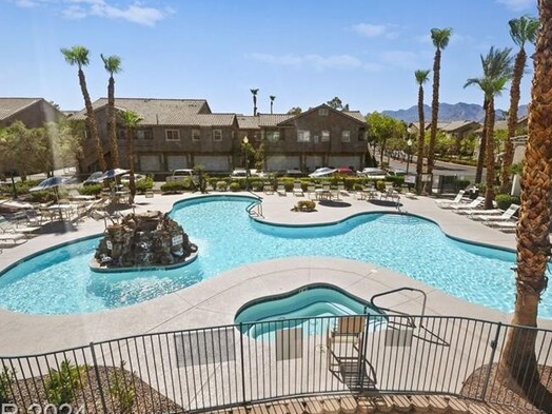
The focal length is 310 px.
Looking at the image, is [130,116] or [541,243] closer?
[541,243]

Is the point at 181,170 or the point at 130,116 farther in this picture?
the point at 181,170

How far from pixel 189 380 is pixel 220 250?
9.25 m

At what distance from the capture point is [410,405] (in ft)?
17.4

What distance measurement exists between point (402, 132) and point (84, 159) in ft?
166

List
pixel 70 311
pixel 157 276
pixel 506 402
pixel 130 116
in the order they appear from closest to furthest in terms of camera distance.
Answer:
pixel 506 402 → pixel 70 311 → pixel 157 276 → pixel 130 116

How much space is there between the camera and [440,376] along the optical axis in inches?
230

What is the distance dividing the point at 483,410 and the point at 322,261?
6977mm

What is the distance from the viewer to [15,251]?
45.5ft

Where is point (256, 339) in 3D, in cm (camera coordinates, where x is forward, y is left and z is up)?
(714, 43, -303)

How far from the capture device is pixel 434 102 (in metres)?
23.5

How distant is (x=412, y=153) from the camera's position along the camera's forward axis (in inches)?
2164

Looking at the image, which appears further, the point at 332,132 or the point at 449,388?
the point at 332,132

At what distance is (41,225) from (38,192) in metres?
7.09

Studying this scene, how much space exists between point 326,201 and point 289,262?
1216 cm

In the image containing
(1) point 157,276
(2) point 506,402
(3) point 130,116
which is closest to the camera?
(2) point 506,402

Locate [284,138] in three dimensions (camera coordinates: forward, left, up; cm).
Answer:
(3774, -118, 827)

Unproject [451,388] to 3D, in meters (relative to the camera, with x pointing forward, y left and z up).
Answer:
(5.58, -3.29, -3.39)

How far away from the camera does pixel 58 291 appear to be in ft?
37.8

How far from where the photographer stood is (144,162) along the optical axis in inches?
1555

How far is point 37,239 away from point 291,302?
42.4ft

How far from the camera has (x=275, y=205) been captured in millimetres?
22200

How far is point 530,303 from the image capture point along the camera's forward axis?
5850 millimetres
